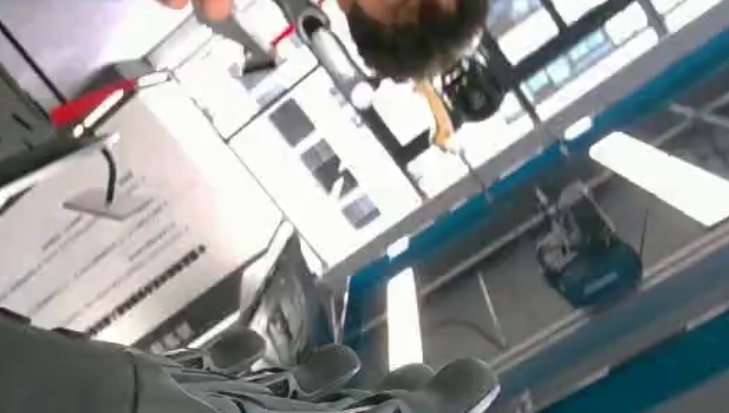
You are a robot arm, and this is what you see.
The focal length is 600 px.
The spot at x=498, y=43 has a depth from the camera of 5.43 m.
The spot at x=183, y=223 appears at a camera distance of 5.35 m.
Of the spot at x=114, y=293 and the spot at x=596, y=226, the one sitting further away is the spot at x=114, y=293.
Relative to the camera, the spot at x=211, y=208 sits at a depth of 5.35 m.
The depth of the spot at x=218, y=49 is 5.76 m.
